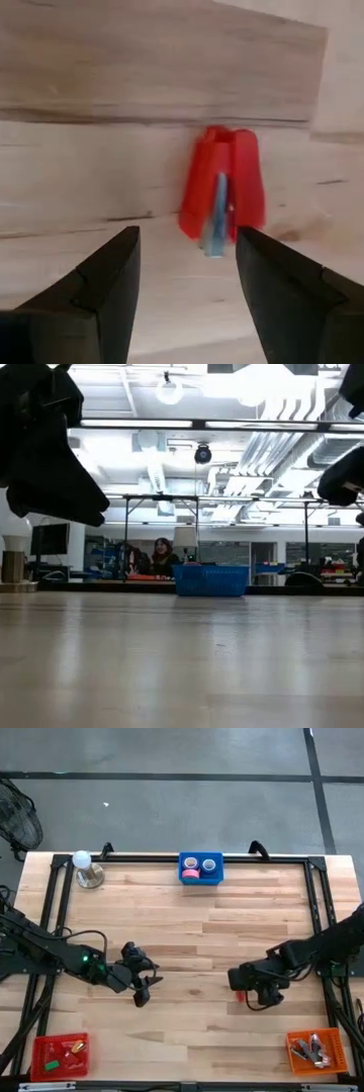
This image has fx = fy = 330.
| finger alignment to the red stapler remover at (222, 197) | Right 9 mm, then up 13 mm. |
